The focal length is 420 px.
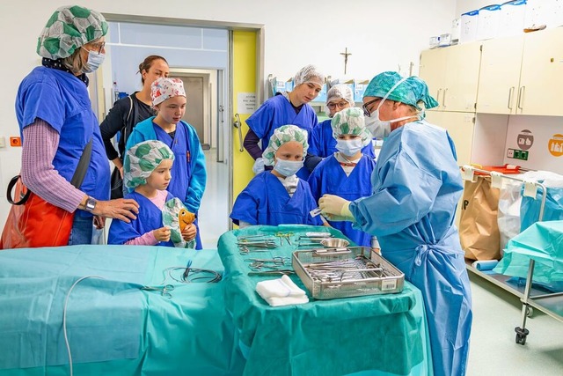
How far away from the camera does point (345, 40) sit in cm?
425

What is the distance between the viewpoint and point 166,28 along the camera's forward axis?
7.51 meters

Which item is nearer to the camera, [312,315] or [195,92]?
[312,315]

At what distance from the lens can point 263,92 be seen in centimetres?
412

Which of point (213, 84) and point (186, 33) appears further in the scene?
point (213, 84)

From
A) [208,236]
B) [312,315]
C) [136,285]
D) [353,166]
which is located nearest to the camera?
[312,315]

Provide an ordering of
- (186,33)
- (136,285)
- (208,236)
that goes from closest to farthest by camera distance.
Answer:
1. (136,285)
2. (208,236)
3. (186,33)

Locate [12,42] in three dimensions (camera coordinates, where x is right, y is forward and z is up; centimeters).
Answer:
(-219, 342, 118)

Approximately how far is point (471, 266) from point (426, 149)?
2384 millimetres

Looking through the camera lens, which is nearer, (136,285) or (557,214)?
(136,285)

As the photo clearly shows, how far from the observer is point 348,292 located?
3.73 ft

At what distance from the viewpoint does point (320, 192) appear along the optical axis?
8.21 feet

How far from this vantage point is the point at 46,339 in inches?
47.1

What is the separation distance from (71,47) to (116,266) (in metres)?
0.86

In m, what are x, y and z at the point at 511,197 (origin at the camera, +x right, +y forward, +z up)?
(1.81, 3.31, -0.08)

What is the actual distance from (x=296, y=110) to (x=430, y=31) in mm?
2307

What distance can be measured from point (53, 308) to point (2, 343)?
0.15 metres

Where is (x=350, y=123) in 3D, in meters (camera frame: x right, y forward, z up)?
(0.39, 2.41, 0.37)

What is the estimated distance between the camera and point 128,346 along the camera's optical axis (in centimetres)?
123

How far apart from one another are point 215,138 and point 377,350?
10578 millimetres

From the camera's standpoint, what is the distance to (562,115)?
311 centimetres

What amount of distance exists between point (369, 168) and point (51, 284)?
1743mm

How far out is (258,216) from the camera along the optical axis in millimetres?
2213
